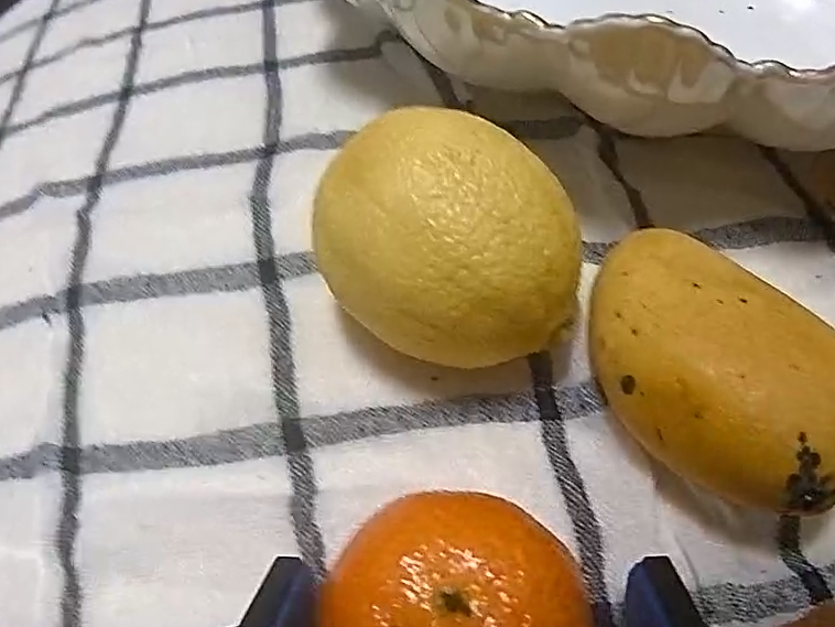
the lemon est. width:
5.6cm
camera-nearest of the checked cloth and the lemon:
The lemon
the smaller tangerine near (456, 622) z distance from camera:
9.6cm
